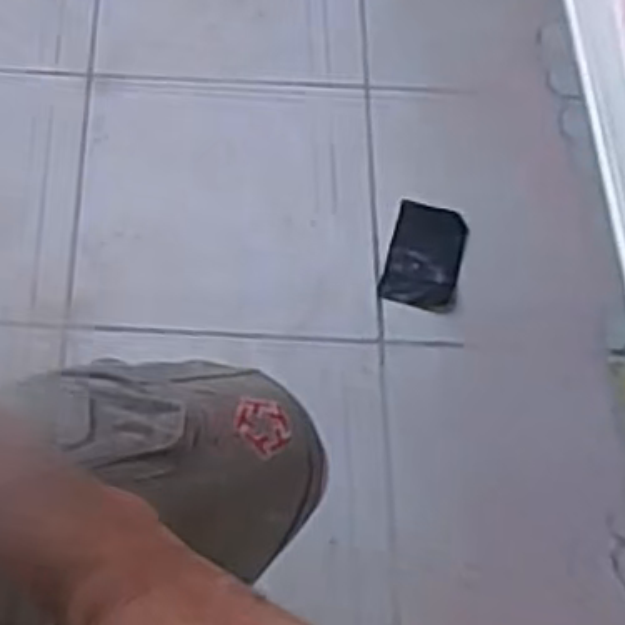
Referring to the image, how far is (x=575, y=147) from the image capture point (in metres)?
1.168

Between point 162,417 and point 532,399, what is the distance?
48.3 cm

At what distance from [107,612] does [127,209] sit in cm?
73.3

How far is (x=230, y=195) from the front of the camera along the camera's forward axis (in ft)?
3.617

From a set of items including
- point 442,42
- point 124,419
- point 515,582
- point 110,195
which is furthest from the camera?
point 442,42

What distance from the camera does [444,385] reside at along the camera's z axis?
1033mm

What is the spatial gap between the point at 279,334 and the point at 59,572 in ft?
2.107

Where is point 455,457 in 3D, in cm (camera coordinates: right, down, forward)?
(12.9, 13.2, 101.8)

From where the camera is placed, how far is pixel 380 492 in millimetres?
1018

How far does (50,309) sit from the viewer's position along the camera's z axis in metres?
1.006

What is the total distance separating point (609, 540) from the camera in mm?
980

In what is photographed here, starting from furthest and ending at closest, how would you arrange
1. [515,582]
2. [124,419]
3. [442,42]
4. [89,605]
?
[442,42] > [515,582] > [124,419] > [89,605]

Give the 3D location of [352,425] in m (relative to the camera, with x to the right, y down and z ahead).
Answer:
(0.036, 0.107, 1.032)

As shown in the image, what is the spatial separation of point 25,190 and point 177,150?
6.60 inches

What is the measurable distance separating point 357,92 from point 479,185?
173mm

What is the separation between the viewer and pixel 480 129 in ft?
3.788

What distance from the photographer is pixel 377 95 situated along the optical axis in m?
1.174

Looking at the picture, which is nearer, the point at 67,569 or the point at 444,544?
the point at 67,569

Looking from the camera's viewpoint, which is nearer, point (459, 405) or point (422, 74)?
point (459, 405)

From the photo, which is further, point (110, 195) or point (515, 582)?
point (110, 195)

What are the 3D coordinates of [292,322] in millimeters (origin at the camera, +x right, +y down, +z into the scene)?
(-20, 9, 1031)

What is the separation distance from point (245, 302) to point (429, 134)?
0.285 metres

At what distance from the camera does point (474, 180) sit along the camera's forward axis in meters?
1.121
